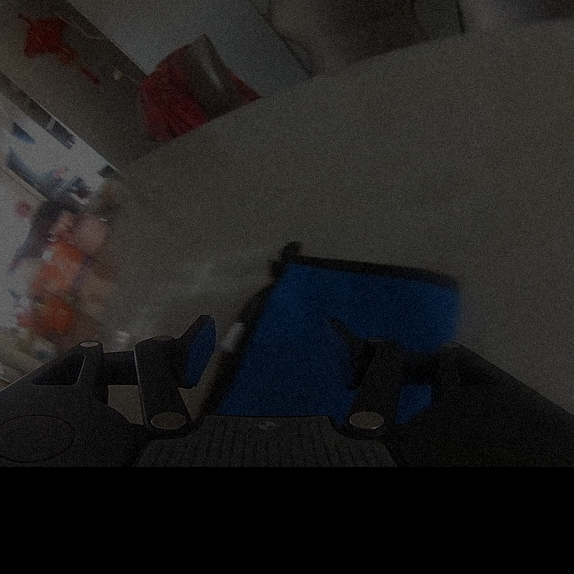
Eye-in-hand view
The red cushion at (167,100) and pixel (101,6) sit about 840 mm from each other.
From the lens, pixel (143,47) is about 1359 mm away.
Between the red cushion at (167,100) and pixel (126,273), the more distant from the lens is the red cushion at (167,100).
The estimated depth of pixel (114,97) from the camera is 2602 mm.
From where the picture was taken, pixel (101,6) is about 1161 mm away.
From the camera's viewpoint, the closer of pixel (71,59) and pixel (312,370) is pixel (312,370).
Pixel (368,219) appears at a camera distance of 253 mm.
